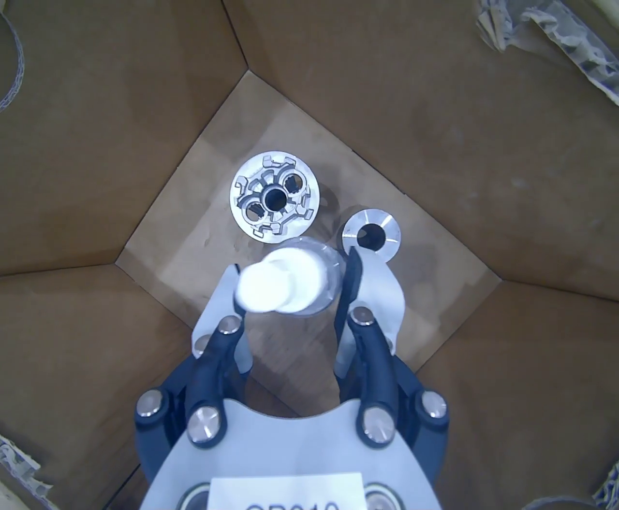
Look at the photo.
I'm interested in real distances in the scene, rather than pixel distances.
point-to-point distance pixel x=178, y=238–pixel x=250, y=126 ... 12.3 centimeters
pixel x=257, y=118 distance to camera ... 20.4 centimeters
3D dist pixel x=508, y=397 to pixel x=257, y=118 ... 27.6 centimeters
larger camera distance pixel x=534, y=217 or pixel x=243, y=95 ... pixel x=243, y=95
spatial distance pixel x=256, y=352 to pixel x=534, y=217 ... 22.6 centimeters
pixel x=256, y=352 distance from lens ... 22.4 centimeters
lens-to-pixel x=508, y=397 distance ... 13.5 centimeters
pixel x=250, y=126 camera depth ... 20.6 centimeters
